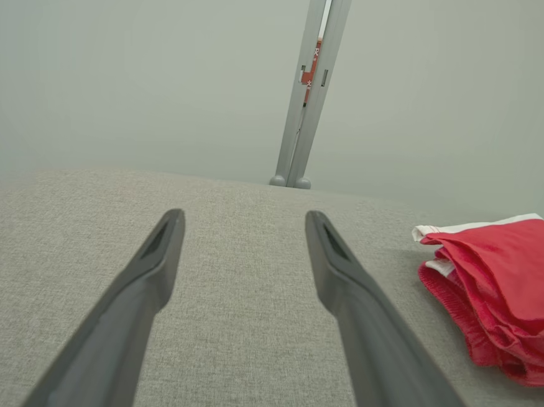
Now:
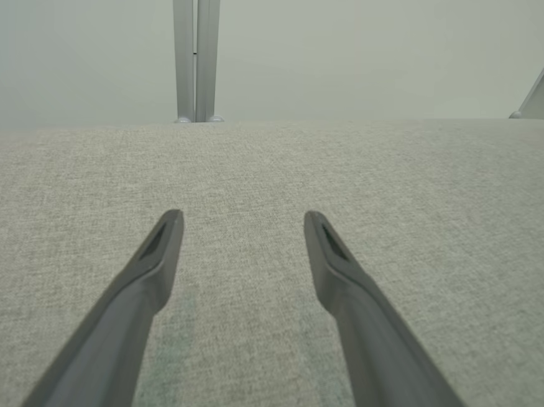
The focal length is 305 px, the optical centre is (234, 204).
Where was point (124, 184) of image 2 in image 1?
[267, 224]
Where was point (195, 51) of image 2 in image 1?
[299, 129]
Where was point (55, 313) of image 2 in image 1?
[248, 275]
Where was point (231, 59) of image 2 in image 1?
[325, 139]
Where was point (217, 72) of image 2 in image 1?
[312, 147]
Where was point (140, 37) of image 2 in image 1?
[261, 117]
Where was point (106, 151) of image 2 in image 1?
[253, 202]
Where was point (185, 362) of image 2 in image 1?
[305, 305]
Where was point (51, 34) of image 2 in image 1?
[203, 109]
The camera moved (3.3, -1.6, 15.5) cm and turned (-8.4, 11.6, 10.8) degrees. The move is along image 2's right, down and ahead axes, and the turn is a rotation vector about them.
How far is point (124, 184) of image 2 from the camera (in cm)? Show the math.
Same point in image 1: (267, 224)
Lens distortion: small
Corrected for the turn = (267, 224) rotated by (8.4, -11.6, -10.8) degrees = (204, 179)
Parallax in x = 204 − 124 = 80 px
Pixels from centre = 204 − 234 = -30 px
Depth = (focal length × move right − pixels from centre × move ahead) / parallax = (305 × 3.3 − (-30) × 15.5) / 80 = (1006.5 − (-465)) / 80 = 1471.5 / 80 = 18.4 cm
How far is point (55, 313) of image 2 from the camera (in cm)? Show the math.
Same point in image 1: (248, 275)
Lens distortion: small
Corrected for the turn = (248, 275) rotated by (8.4, -11.6, -10.8) degrees = (195, 232)
Parallax in x = 195 − 55 = 140 px
Pixels from centre = 195 − 234 = -39 px
Depth = (focal length × move right − pixels from centre × move ahead) / parallax = (305 × 3.3 − (-39) × 15.5) / 140 = (1006.5 − (-604.5)) / 140 = 1611 / 140 = 11.5 cm
